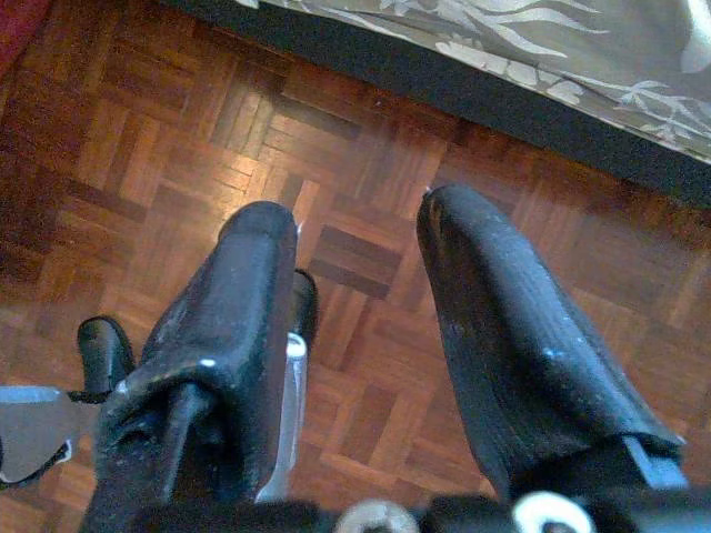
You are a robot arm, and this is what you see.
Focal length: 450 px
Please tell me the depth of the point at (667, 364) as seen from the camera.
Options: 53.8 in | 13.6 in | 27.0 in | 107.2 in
27.0 in

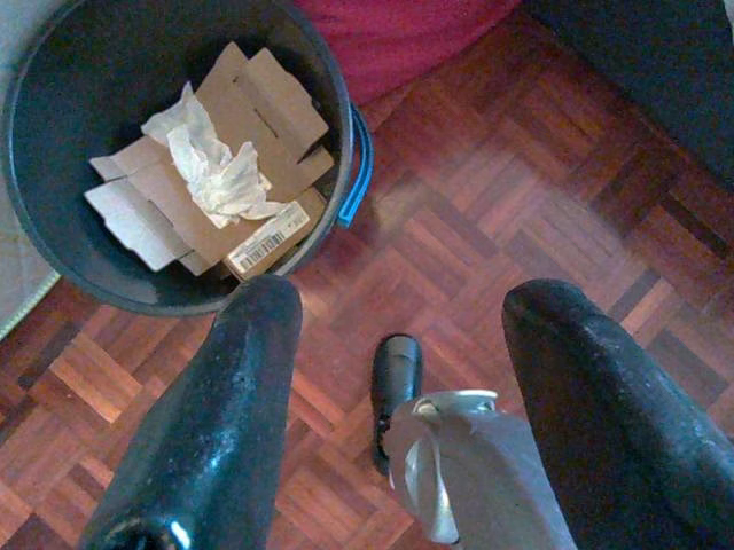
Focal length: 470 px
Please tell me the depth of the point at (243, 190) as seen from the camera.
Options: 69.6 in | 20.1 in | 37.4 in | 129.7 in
20.1 in

